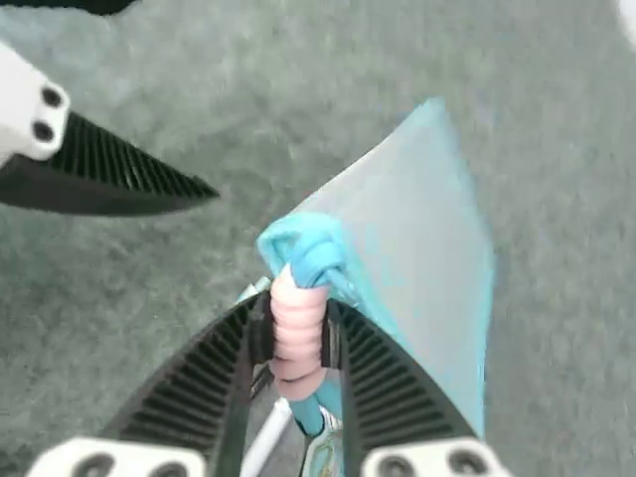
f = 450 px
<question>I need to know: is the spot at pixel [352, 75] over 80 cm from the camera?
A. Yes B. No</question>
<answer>B.</answer>
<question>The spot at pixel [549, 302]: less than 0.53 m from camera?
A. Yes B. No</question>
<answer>A.</answer>
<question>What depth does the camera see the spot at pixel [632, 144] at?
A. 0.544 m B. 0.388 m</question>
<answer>B.</answer>
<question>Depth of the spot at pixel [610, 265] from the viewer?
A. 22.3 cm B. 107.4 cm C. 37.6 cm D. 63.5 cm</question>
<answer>C.</answer>
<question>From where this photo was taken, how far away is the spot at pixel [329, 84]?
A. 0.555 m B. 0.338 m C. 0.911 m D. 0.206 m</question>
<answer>B.</answer>
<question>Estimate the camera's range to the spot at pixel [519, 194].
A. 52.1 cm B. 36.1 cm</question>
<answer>B.</answer>
